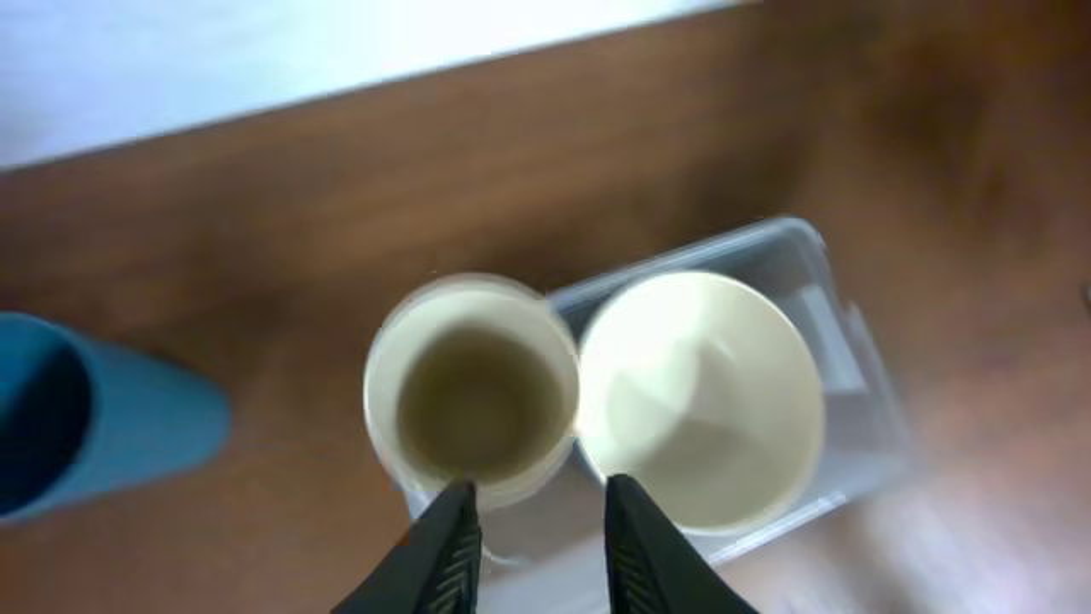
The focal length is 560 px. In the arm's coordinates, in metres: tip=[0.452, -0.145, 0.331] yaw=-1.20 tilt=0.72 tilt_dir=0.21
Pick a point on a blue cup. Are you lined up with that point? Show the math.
Blue cup: pixel (115, 418)
Going straight down, the gripper lands at: (483, 461)
Error right in the image ~ -0.179 m
Error up in the image ~ 0.021 m
Image right, in the arm's axes = (cos(yaw), sin(yaw)) = (cos(-1.20), sin(-1.20)) = (0.362, -0.932)
Image up, in the arm's axes = (-sin(yaw), cos(yaw)) = (0.932, 0.362)
Move = error right * image right + error up * image up = -0.179 * (0.362, -0.932) + 0.021 * (0.932, 0.362) = (-0.045, 0.174) m
Goal = tip + move = (0.452, -0.145) + (-0.045, 0.174) = (0.407, 0.029) m
Length of the move = sqrt((-0.045)**2 + 0.174**2) = 0.180 m
Lined up (within 0.02 m)? 0.180 >= 0.02, so no
